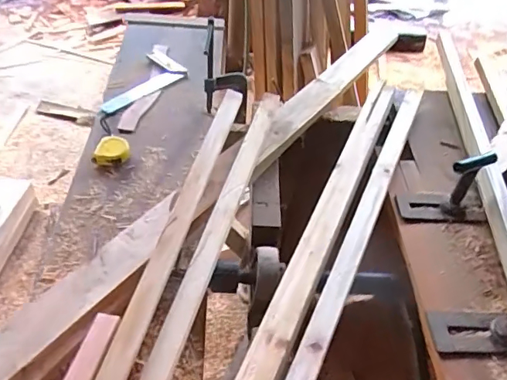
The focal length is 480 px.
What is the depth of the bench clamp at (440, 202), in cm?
80.1
